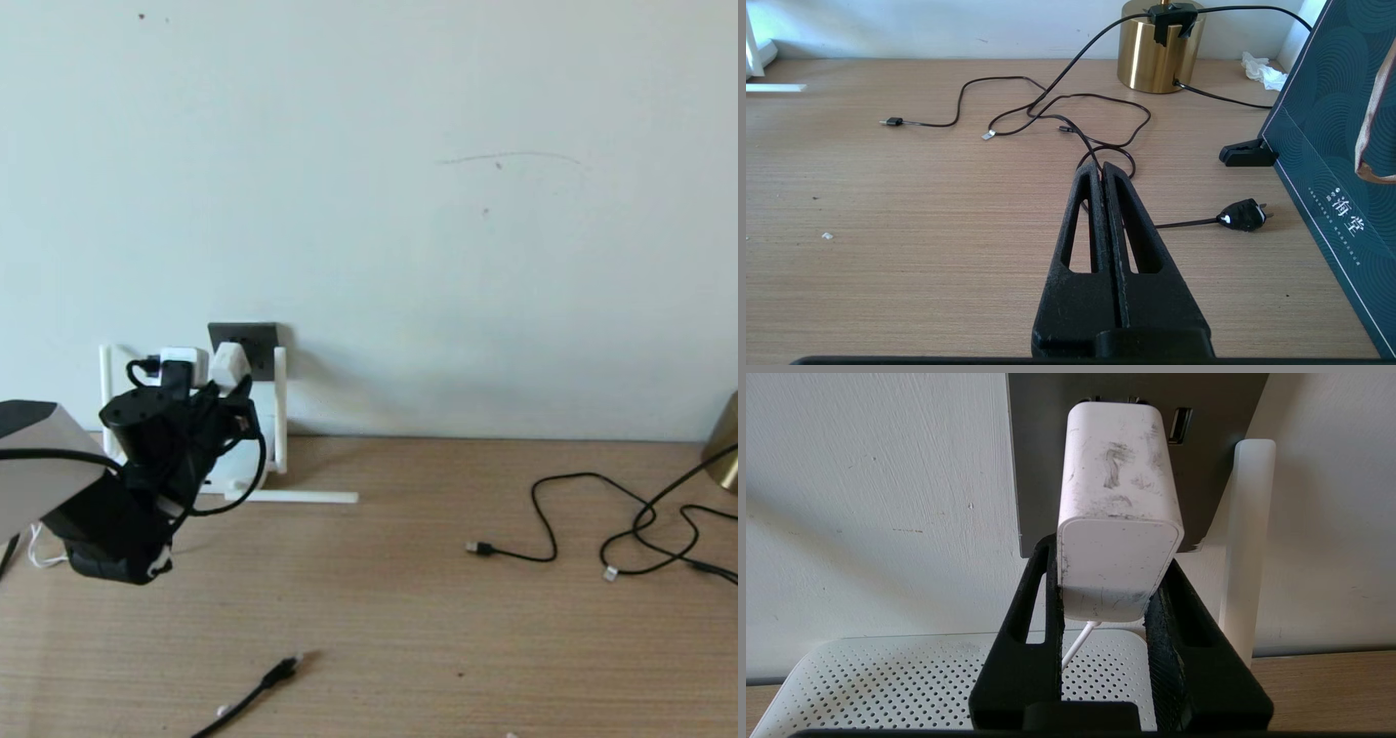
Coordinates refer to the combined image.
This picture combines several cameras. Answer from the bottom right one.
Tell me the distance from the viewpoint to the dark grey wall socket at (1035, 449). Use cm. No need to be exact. 12 cm
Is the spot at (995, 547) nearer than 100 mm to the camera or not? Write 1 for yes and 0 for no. 0
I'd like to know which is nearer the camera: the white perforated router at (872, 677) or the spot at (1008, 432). the spot at (1008, 432)
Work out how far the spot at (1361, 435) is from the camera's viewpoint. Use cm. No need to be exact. 14 cm
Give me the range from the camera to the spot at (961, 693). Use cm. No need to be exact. 19 cm
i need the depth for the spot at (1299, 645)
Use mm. 240 mm
